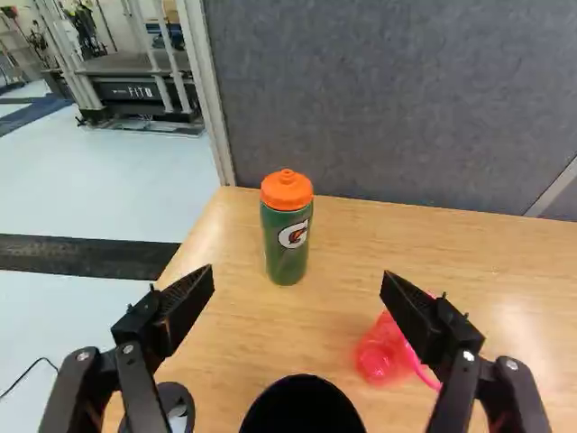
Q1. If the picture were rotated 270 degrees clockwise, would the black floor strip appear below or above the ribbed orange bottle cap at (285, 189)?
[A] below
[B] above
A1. A

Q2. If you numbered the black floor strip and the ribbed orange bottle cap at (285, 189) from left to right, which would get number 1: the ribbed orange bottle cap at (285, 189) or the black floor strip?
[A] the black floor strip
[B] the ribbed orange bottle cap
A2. A

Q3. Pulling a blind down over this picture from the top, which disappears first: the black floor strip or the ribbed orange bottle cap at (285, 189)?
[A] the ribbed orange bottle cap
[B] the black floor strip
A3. A

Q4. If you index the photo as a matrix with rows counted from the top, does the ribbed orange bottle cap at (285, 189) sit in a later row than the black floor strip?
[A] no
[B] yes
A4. A

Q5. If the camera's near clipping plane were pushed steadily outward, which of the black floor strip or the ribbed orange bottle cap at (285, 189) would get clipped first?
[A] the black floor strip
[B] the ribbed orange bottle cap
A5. B

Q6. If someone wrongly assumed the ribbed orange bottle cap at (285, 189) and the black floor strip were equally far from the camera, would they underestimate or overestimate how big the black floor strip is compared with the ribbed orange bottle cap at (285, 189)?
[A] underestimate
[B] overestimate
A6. A

